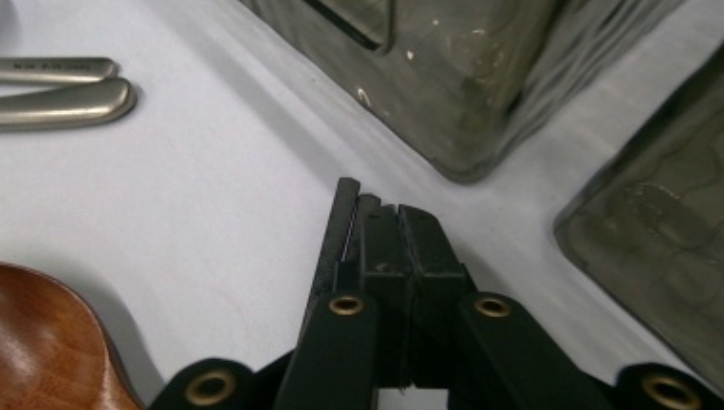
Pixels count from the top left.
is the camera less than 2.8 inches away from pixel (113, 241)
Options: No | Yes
No
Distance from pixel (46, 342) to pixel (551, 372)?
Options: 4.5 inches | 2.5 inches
4.5 inches
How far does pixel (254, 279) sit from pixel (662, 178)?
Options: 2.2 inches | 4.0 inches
4.0 inches
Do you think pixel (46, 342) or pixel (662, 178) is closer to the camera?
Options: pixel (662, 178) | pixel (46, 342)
pixel (662, 178)
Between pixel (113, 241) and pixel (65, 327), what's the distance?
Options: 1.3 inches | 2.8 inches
1.3 inches
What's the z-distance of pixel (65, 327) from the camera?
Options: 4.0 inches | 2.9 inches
4.0 inches
